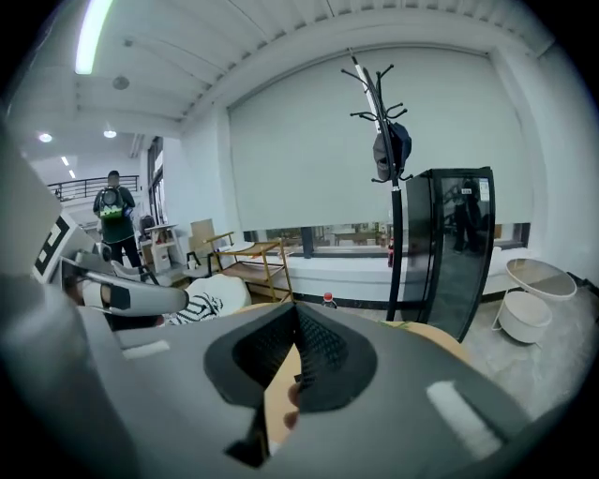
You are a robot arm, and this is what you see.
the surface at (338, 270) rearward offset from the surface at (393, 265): 0.448 meters
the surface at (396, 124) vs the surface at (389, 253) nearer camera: the surface at (396, 124)
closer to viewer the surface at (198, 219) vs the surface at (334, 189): the surface at (334, 189)
